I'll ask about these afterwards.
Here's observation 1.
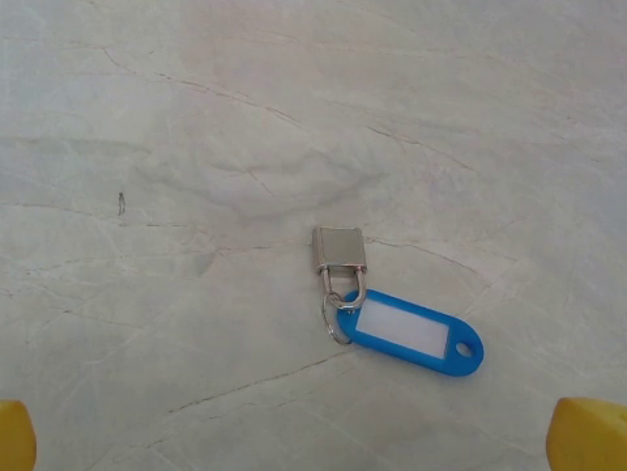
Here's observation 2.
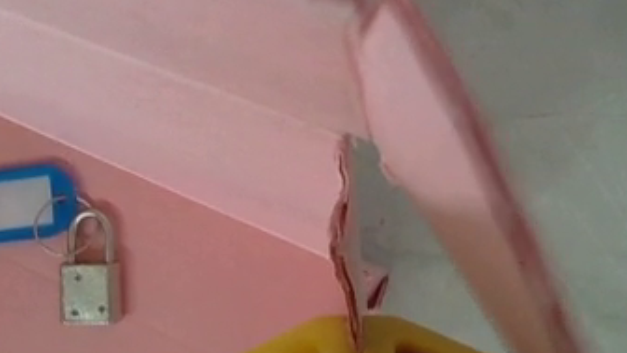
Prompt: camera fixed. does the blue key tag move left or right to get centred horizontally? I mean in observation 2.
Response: Right

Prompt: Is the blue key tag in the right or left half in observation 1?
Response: Right

